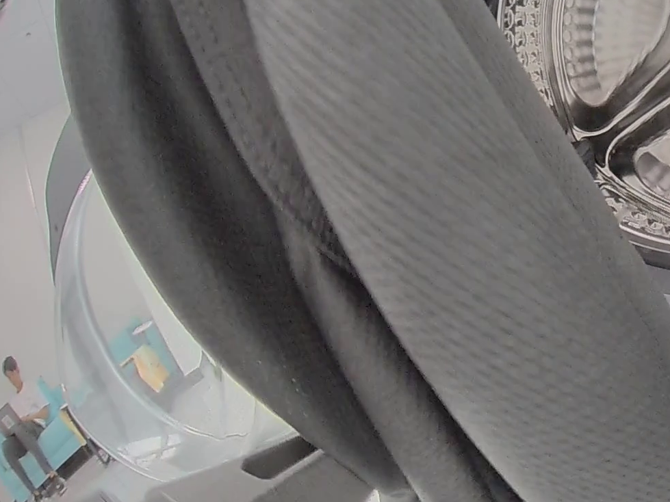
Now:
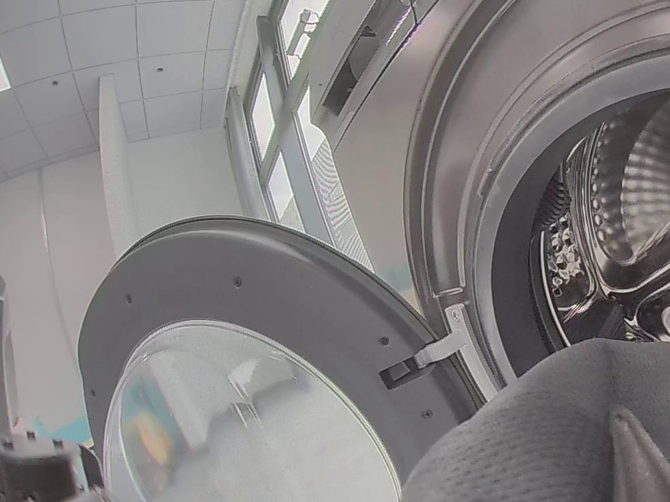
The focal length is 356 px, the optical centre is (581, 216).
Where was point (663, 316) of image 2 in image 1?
[634, 159]
